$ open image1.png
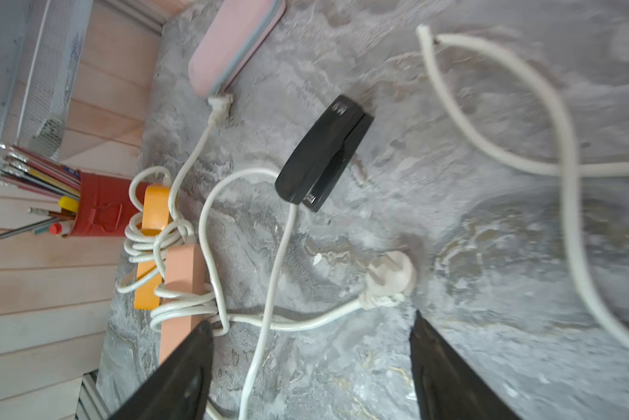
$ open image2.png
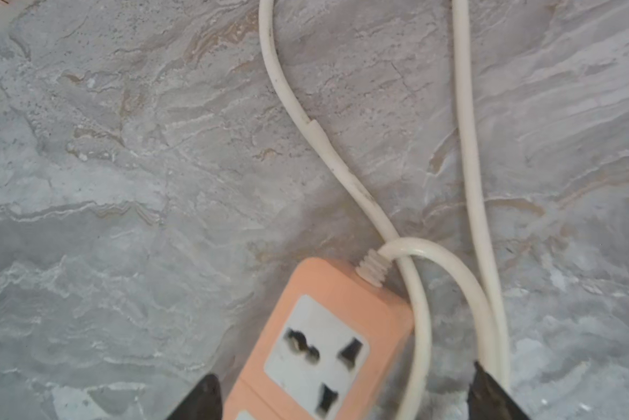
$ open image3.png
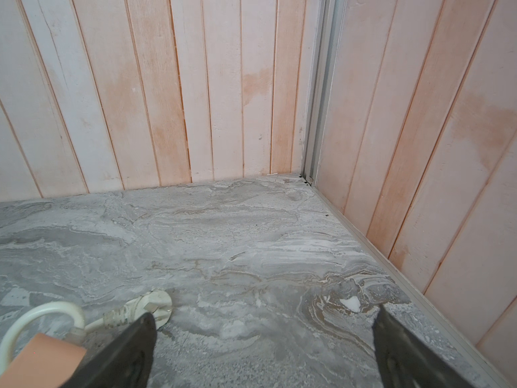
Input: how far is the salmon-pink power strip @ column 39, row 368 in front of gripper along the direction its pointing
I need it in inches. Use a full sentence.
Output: Depth-wise, along the approach, the salmon-pink power strip @ column 39, row 368 lies in front of the fingers by 0.4 in.
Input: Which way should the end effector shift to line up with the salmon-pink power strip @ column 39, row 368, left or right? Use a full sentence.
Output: Relative to the end effector, the salmon-pink power strip @ column 39, row 368 falls on the left.
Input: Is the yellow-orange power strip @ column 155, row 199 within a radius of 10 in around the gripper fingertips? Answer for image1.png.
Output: No
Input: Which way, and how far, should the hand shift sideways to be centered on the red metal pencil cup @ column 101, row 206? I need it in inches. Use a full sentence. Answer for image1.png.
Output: Measured sideways from the fingers, the position of the red metal pencil cup @ column 101, row 206 is 12.2 in left.
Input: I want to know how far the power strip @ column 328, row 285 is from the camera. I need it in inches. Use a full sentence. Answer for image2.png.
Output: The power strip @ column 328, row 285 sits 5.7 in from the camera.
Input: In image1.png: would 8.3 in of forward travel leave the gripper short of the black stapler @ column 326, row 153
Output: No
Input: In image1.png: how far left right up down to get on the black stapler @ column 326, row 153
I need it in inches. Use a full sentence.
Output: Before approaching the black stapler @ column 326, row 153, the arm must first move 0.3 in right and 0.3 in up.
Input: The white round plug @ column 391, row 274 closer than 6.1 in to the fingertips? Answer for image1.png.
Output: Yes
